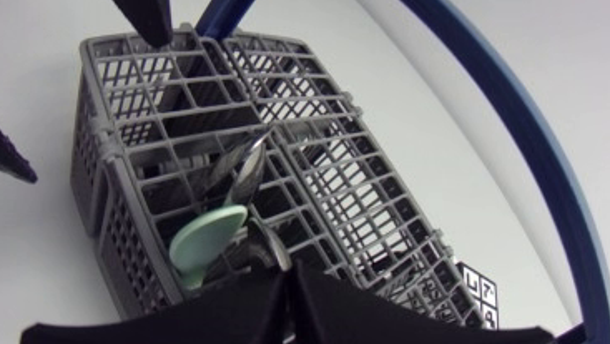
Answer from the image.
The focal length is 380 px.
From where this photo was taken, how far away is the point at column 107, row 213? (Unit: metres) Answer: 0.153
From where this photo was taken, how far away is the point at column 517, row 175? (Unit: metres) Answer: 0.590
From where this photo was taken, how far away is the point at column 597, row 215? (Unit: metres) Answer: 0.494
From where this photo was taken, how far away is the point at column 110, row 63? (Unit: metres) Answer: 0.148
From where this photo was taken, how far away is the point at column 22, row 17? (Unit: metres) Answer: 0.260
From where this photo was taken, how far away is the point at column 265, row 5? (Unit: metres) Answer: 0.496
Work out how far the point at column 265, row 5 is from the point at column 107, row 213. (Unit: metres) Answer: 0.429
